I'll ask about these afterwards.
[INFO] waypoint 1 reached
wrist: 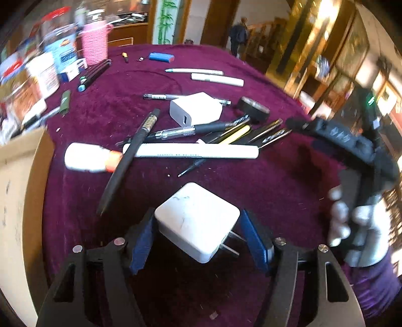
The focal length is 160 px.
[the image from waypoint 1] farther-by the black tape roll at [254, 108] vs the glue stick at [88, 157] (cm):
9.2
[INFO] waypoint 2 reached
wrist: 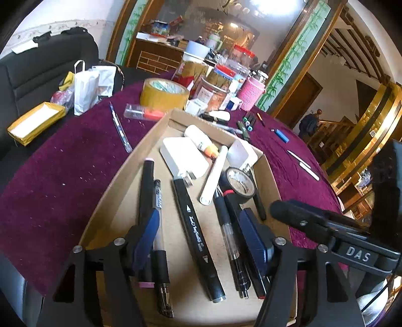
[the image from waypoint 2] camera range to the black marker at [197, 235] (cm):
14.4
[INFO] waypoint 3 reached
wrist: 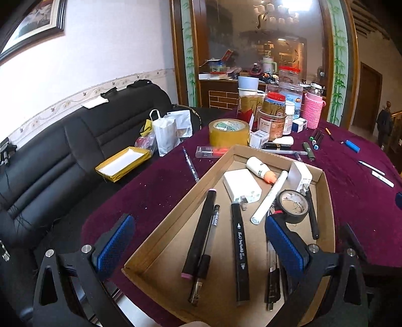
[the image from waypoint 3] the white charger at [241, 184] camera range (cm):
23.7
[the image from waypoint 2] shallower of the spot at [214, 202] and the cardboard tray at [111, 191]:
cardboard tray at [111, 191]
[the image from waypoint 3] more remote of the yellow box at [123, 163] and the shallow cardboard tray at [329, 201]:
yellow box
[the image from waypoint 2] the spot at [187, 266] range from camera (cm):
13.0
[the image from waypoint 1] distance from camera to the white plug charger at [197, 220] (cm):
9.9
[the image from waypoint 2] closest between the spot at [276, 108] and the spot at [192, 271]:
spot at [192, 271]
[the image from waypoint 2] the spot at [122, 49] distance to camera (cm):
105.7
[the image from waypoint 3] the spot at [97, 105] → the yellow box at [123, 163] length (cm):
48.7
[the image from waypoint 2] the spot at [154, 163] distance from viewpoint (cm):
19.7
